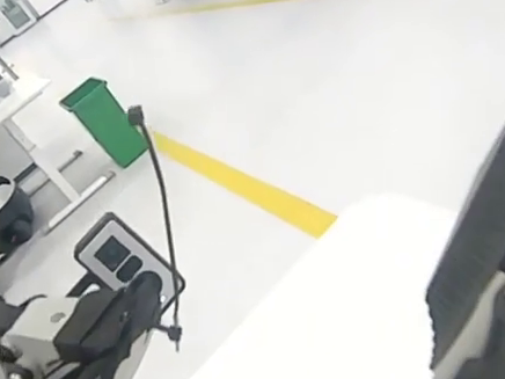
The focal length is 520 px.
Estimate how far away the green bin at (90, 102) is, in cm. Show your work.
Actual size ≈ 49.8 cm
Edge pixels: (76, 87), (140, 154)
Apparent size = √((140 − 76)² + (154 − 87)²) = 93 px
Depth = focal length × actual size ÷ apparent size = 520 × 49.8 ÷ 93 = 278.5 cm
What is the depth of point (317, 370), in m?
0.45
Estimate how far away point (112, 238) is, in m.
0.32
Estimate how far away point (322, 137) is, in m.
2.03
